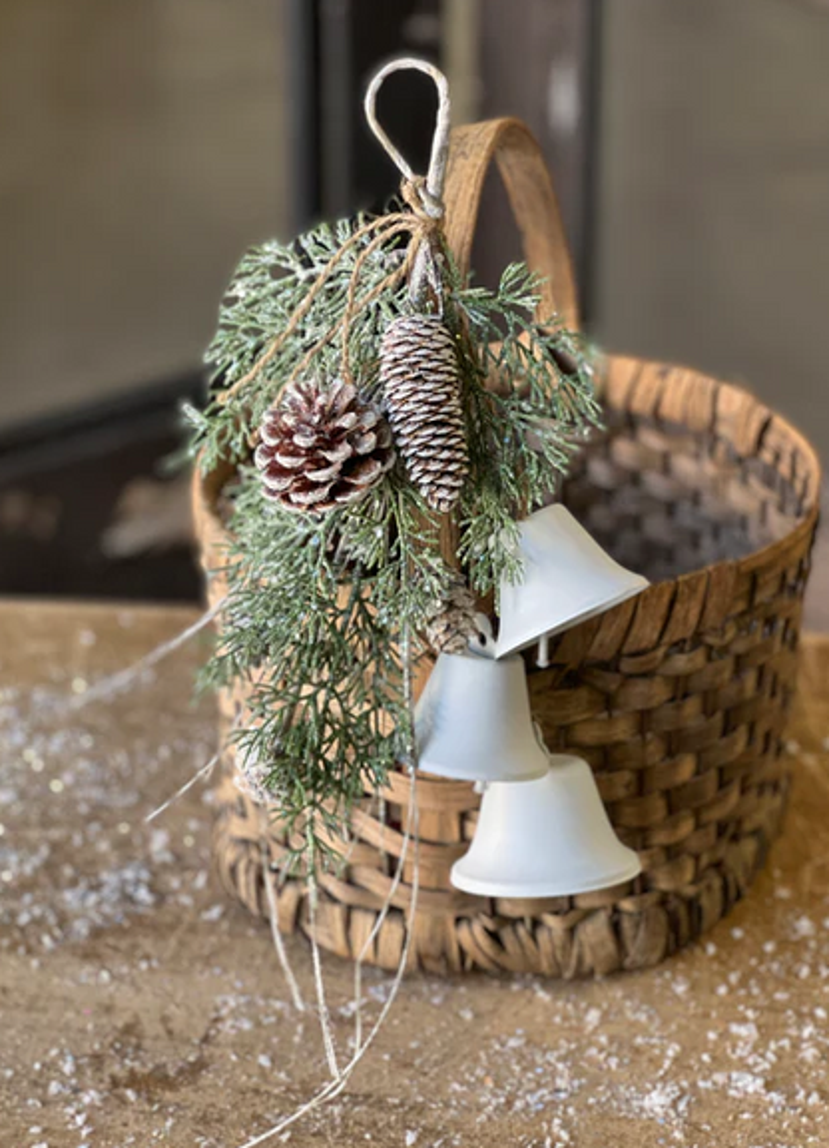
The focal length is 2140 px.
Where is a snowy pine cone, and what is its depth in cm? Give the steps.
Pixel: (425, 405)
Endpoints: (409, 315), (445, 513)
Size in pixels = √((445 - 409)² + (513 - 315)²) = 201 px
Physical size ≈ 7.8 cm
Depth = focal length × physical size / size in pixels = 2140 × 7.8 / 201 = 83.0 cm
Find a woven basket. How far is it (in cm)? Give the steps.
Pixel: (608, 670)
Endpoints: (513, 969), (686, 371)
Size in pixels = √((686 - 513)² + (969 - 371)²) = 623 px
Physical size ≈ 28.1 cm
Depth = focal length × physical size / size in pixels = 2140 × 28.1 / 623 = 96.5 cm
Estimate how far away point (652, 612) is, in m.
0.897
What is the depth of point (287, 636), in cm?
86.6
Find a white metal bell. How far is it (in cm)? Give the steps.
Pixel: (545, 838)
Endpoints: (453, 865), (608, 824)
Size in pixels = √((608 - 453)² + (865 - 824)²) = 160 px
Physical size ≈ 6.7 cm
Depth = focal length × physical size / size in pixels = 2140 × 6.7 / 160 = 89.6 cm
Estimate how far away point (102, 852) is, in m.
1.071
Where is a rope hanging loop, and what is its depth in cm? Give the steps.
Pixel: (419, 184)
Endpoints: (407, 56), (439, 311)
Size in pixels = √((439 - 407)² + (311 - 56)²) = 257 px
Physical size ≈ 10.2 cm
Depth = focal length × physical size / size in pixels = 2140 × 10.2 / 257 = 84.9 cm
